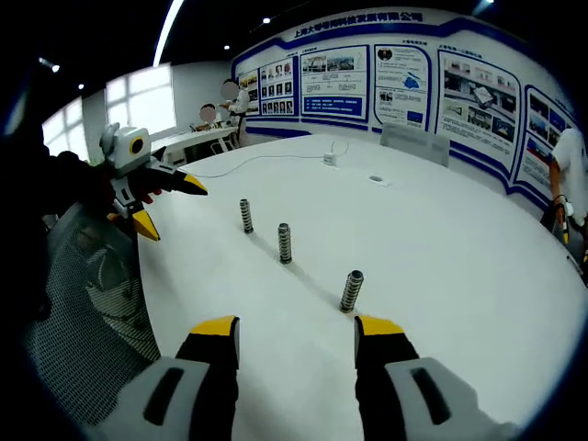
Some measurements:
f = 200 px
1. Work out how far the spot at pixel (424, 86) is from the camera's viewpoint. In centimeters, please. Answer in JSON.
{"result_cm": 128.2}
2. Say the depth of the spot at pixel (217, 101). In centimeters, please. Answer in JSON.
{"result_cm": 371.7}
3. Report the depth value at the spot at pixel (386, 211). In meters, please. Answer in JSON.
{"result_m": 0.372}
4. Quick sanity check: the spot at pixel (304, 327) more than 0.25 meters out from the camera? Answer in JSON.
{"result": false}
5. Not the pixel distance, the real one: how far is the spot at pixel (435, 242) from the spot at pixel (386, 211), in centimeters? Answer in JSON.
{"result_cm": 12.4}
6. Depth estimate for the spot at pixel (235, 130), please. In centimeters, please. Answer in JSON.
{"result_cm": 209.6}
